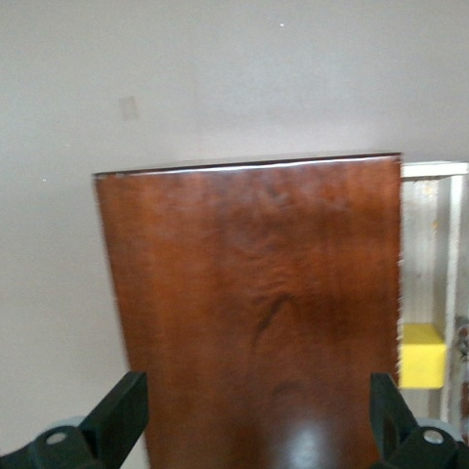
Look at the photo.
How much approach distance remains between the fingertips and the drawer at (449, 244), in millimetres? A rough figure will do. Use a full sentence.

The remaining forward travel before the fingers are even with the drawer at (449, 244) is 200 mm.

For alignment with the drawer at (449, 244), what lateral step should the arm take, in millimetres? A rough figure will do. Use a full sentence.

The arm's lateral step to align the jaws with the drawer at (449, 244) is 169 mm right.

